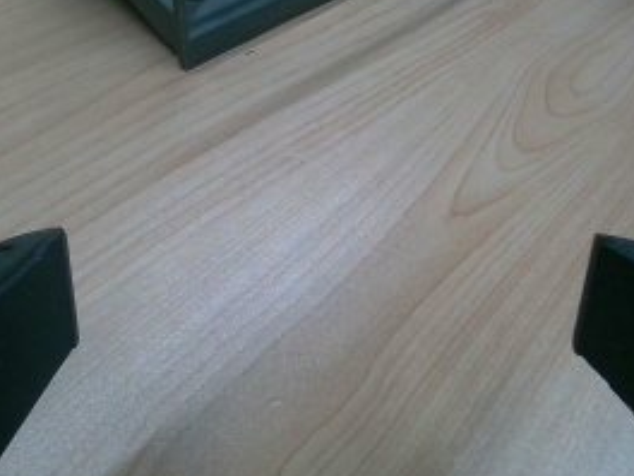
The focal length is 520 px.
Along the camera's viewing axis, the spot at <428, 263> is 16 cm out.
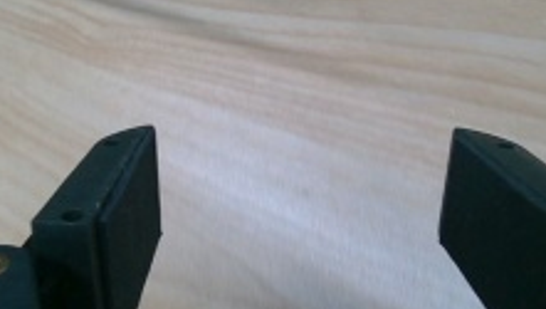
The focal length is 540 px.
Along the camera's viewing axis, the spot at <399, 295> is 13 cm out.
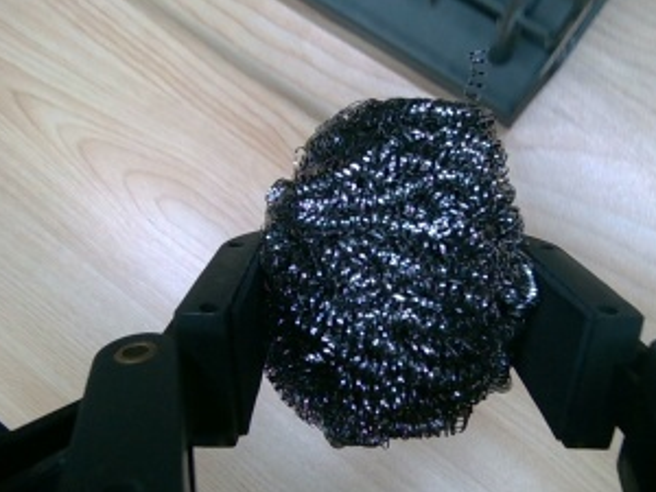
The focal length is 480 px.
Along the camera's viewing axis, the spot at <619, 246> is 19 cm out.
